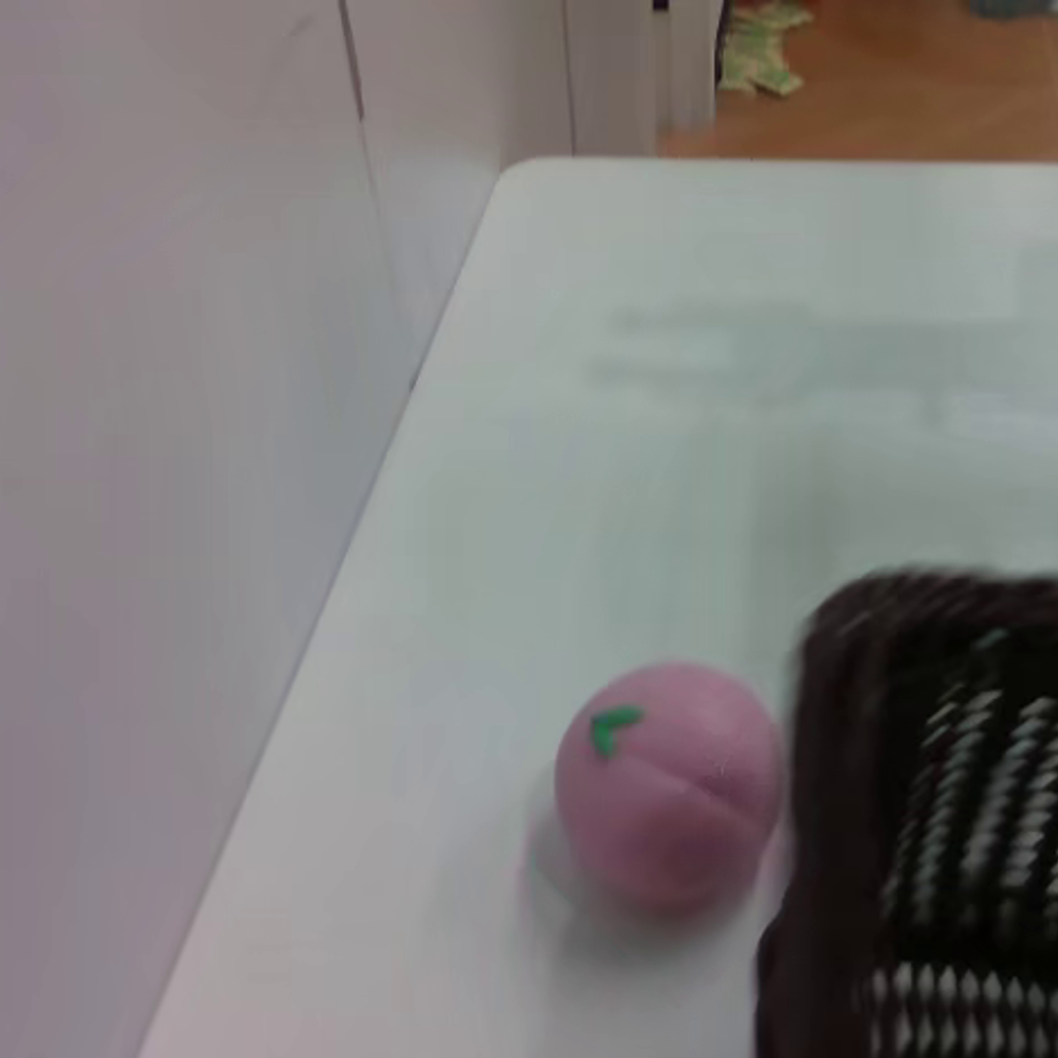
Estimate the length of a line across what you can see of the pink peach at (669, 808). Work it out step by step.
Real span ≈ 7.4 cm
Edges: (669, 663), (669, 921)
Span in pixels = 921 - 663 = 258 px
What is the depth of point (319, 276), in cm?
46.4
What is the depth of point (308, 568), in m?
0.457
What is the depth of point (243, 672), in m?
0.406
